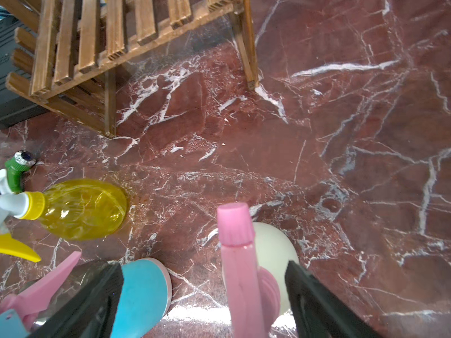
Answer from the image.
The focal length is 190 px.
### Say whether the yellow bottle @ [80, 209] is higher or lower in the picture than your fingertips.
Higher.

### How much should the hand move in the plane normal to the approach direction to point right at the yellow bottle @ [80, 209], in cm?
17.3 cm left / 8.1 cm down.

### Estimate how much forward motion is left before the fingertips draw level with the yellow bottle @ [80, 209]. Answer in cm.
Around 14.8 cm.

